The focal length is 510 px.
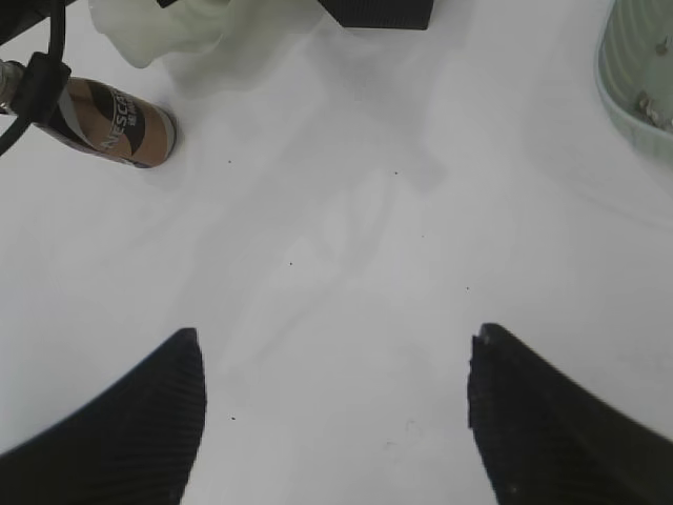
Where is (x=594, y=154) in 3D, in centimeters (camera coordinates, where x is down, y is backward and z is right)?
(-4.7, -31.4, 15.4)

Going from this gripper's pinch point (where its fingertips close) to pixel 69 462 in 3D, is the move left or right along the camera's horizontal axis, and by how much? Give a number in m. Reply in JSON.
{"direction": "left", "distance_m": 0.034}

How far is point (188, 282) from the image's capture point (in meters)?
0.449

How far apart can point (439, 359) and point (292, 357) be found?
4.46 inches

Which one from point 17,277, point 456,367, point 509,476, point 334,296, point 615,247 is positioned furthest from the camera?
point 17,277

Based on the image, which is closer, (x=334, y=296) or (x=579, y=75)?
(x=579, y=75)

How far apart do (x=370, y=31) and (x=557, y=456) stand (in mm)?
369

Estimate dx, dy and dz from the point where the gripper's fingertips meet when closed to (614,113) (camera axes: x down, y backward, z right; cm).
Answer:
(-7.8, -10.8, 12.3)

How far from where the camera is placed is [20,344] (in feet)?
1.790

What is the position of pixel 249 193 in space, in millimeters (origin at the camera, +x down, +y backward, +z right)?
(-32, -430, -74)

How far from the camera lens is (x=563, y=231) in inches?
12.44

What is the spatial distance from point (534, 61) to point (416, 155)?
0.312 feet

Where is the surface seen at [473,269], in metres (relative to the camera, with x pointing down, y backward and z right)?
(0.025, -0.338, 0.088)

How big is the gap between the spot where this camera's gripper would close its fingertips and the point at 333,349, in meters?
0.263

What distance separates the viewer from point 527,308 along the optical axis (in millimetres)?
320

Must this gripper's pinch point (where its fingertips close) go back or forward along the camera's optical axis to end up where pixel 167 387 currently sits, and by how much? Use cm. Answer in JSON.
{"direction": "back", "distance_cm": 2.6}

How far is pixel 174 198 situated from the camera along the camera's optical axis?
1.538ft

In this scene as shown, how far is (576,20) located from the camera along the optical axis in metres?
0.328

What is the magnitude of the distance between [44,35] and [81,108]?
0.290 m

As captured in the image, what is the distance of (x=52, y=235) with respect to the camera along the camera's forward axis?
1.777 ft

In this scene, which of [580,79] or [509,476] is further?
[580,79]

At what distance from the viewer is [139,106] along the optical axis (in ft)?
1.413

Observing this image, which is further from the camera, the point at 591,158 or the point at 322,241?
the point at 322,241

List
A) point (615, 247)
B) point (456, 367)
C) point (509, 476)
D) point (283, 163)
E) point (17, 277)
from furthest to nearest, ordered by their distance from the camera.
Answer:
point (17, 277), point (283, 163), point (456, 367), point (615, 247), point (509, 476)

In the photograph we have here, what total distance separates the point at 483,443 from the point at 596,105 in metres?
0.270

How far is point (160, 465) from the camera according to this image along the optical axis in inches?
3.65

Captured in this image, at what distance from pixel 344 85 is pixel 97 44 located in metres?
0.306
